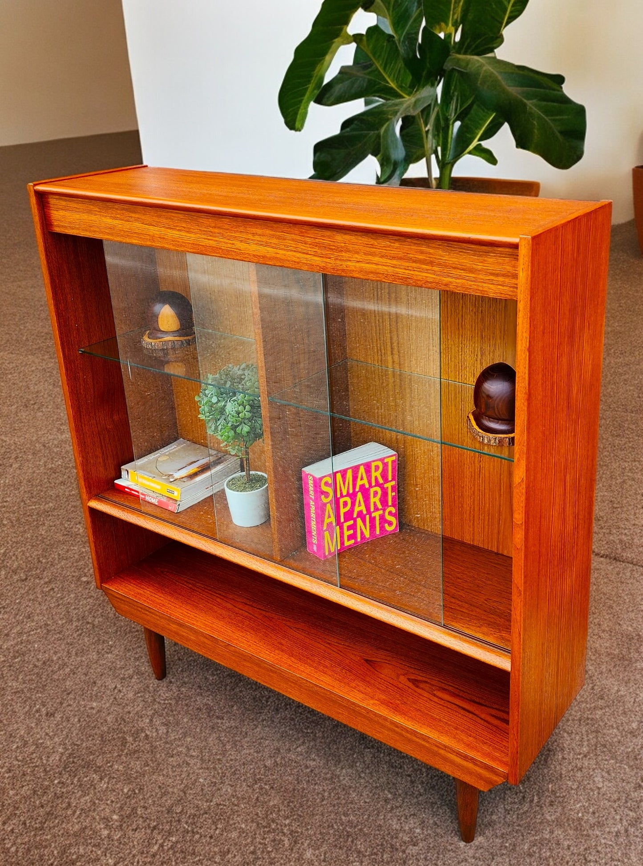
Q: Is the gap between the camera and the wooden sculpture @ x=494, y=405 smaller than 400 cm?
A: Yep.
Q: Tell me how far into the scene the red book @ x=146, y=495 sits, measured from the camera.
A: About 253 cm.
Q: Tell me how far into the scene the green foliage ball @ x=233, y=407 sits, measured from the camera.
A: About 230 cm.
Q: For the surface at x=411, y=360 and the yellow book @ x=181, y=469, whose distance to the camera is larger?
A: The yellow book @ x=181, y=469.
Q: From this vantage point, how far off is the pink book @ x=349, y=499?
A: About 222 cm.
Q: Do you think the surface at x=210, y=368 or the surface at x=317, y=59 is closer to the camera?
A: The surface at x=210, y=368.
Q: Distance of the surface at x=349, y=424 from the lens?
A: About 217 cm.
Q: What is the distance between the red book @ x=146, y=495 and the wooden sculpture @ x=494, y=405, measured point to point?
A: About 79 cm.
